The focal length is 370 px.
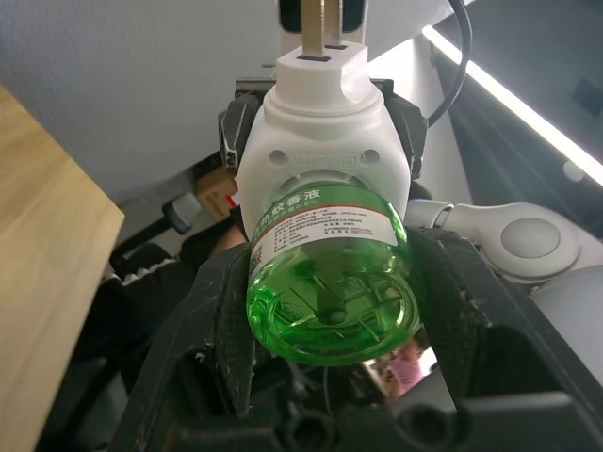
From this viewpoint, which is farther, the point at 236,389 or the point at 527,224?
the point at 527,224

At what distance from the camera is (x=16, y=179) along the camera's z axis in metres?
0.394

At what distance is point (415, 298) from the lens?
0.278ft

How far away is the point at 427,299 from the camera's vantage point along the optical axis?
0.282 ft

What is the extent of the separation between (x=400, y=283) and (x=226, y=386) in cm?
4.2

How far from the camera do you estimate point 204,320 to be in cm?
6.7

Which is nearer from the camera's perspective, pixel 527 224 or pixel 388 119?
pixel 388 119

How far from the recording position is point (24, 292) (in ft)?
1.143

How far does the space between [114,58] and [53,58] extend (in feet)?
0.265

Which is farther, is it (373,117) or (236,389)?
(373,117)

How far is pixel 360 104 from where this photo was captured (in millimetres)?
103

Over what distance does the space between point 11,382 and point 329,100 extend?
35.3 centimetres

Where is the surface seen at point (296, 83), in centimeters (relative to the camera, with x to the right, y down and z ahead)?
(-0.2, -3.9, 10.0)

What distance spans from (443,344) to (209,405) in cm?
4.9

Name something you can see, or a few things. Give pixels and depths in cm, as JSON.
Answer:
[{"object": "green liquid bottle", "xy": [330, 282], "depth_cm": 8.4}]

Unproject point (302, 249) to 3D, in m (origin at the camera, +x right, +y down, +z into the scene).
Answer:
(0.000, 0.005, 0.080)

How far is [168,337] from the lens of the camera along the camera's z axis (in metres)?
0.066

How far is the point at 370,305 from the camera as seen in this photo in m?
0.088
